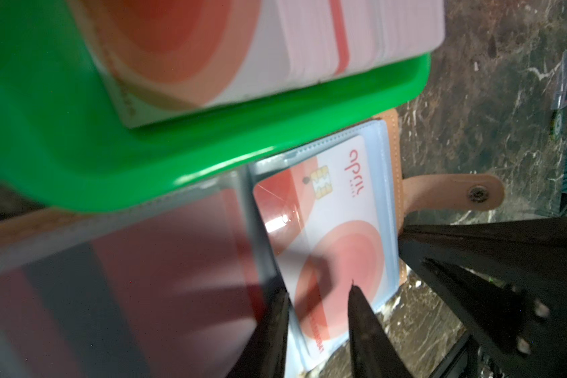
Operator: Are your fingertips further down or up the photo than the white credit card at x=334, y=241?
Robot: down
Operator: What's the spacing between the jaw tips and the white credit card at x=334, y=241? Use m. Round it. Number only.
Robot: 0.02
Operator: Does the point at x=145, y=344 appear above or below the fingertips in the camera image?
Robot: below
